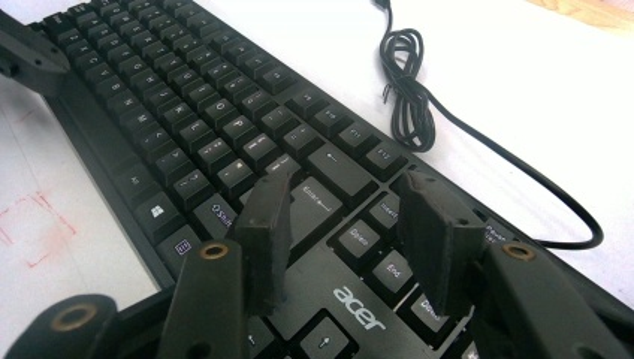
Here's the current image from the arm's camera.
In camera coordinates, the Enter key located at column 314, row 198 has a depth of 5.8in.
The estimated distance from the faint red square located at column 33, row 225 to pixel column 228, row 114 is 4.5in.
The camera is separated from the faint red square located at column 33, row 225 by 6.6in.
